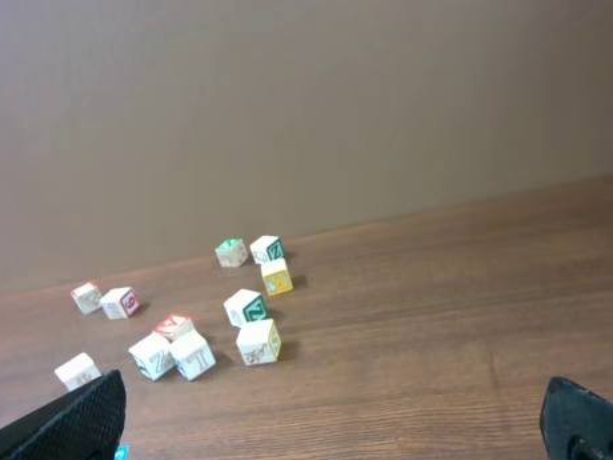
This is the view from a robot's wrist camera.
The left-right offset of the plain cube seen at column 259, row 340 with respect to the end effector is seven centimetres left.
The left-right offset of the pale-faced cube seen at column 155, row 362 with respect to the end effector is seventeen centimetres left.
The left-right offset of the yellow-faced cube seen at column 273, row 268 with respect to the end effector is seven centimetres left.
